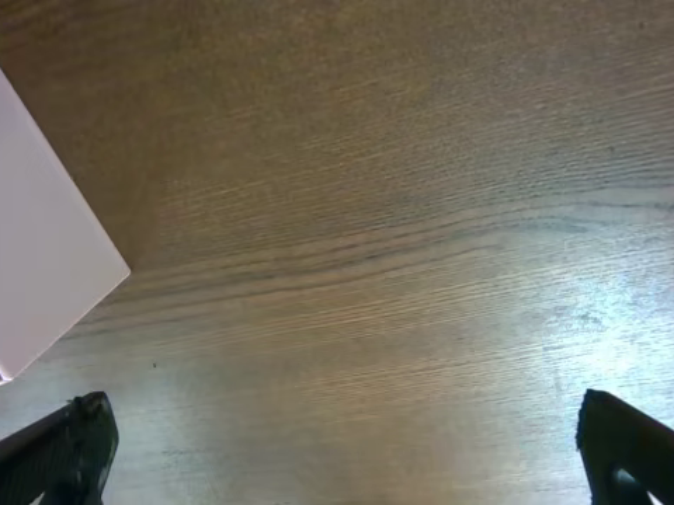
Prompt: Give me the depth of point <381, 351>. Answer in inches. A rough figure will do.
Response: 11

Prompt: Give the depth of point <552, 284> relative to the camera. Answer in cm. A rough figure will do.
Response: 26

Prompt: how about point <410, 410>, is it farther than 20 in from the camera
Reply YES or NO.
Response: NO.

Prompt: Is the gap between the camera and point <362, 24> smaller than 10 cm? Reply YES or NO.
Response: NO.

